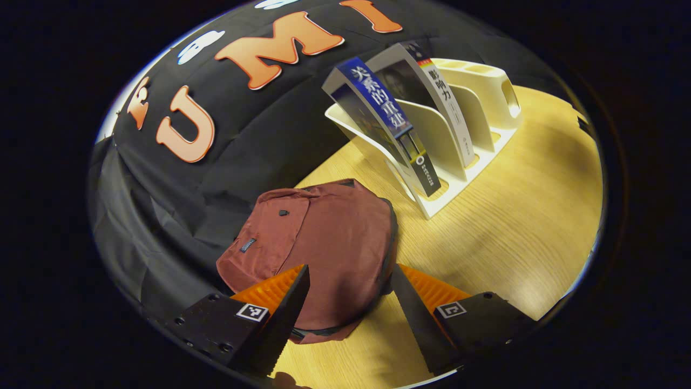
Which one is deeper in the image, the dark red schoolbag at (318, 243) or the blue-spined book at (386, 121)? dark red schoolbag
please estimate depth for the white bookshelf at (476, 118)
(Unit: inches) 7.7
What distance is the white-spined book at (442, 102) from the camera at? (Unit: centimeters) 18.1
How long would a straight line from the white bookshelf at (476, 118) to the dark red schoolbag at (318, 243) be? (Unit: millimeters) 364
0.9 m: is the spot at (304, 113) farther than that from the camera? no
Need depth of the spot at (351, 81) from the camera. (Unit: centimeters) 15.7
